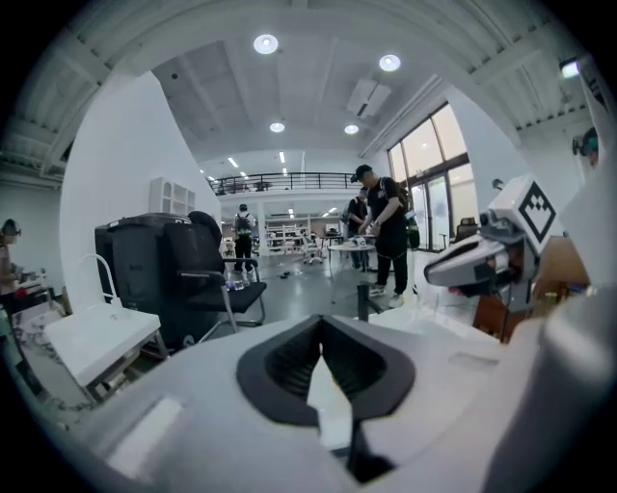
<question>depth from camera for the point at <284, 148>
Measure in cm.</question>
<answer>about 542.9 centimetres</answer>
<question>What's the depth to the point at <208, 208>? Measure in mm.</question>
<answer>about 3184 millimetres</answer>
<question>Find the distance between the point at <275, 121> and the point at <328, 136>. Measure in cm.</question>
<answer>about 218.8 centimetres</answer>
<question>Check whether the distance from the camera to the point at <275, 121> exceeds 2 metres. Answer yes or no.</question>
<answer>yes</answer>
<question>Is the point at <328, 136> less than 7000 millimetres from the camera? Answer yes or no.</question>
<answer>yes</answer>
